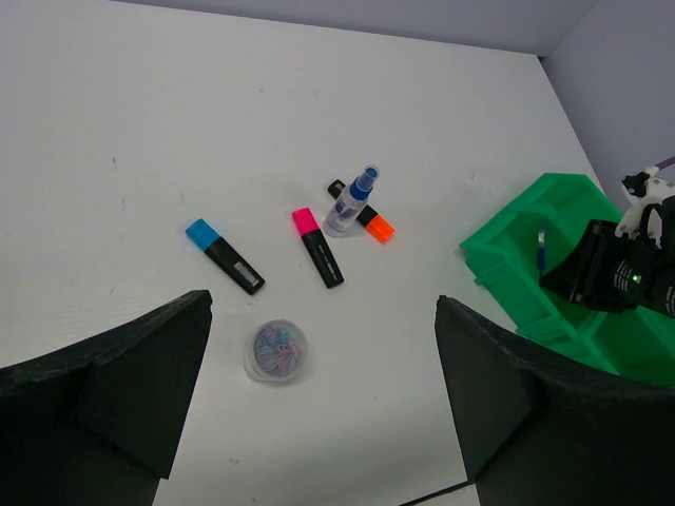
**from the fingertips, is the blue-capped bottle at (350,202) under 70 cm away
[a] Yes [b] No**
[a] Yes

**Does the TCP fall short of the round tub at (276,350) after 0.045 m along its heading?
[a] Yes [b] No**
[a] Yes

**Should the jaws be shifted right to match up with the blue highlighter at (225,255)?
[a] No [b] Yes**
[a] No

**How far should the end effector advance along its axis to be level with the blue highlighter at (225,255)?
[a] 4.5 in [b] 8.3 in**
[b] 8.3 in

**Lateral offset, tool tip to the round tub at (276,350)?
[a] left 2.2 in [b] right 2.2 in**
[a] left 2.2 in

